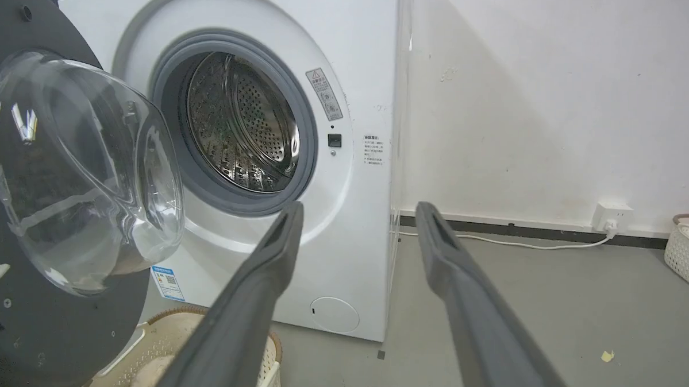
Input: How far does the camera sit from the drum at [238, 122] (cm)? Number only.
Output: 77.1
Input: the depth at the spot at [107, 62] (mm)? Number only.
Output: 491
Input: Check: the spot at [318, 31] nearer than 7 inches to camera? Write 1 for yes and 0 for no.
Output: 0
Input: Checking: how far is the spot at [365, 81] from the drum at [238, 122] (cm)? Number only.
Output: 49.5
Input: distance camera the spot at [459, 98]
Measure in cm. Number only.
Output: 83.8
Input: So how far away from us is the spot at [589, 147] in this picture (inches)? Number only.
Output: 31.5
